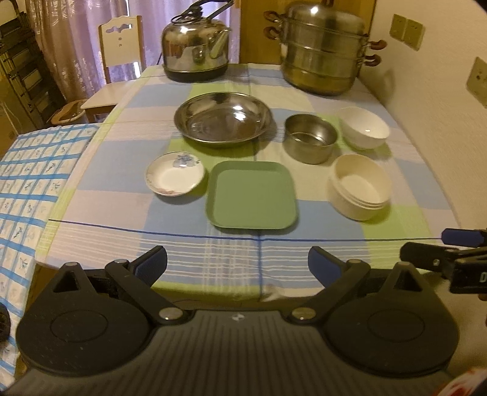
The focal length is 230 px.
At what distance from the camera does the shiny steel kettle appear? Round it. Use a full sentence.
The distance between the camera and the shiny steel kettle comes out to 55 centimetres.
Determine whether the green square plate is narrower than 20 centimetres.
Yes.
